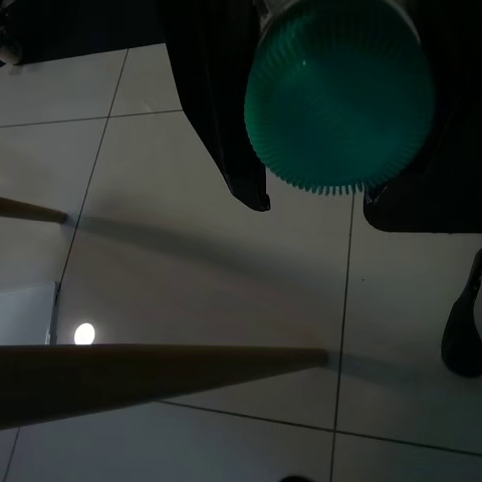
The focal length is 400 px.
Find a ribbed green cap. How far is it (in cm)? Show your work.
Position in the image: (339, 90)
Opposite edges: (245, 97), (434, 97)
Size in pixels = 434 - 245 = 189 px
Physical size: about 3.3 cm
Distance from the camera = focal length * physical size / size in pixels = 400 * 3.3 / 189 = 7.0 cm
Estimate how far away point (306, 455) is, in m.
0.582
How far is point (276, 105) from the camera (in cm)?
6.9
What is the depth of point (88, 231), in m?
0.855
